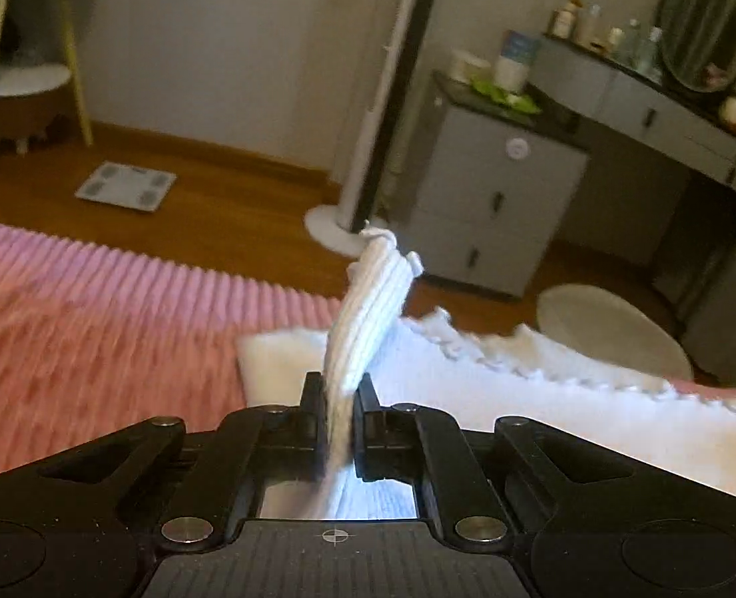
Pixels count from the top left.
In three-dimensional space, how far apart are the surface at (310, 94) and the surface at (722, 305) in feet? Approximately 5 feet.
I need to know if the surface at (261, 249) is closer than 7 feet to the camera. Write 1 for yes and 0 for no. 1
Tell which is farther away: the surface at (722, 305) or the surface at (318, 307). The farther one is the surface at (722, 305).
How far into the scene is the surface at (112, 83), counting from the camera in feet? Somewhere near 5 feet.
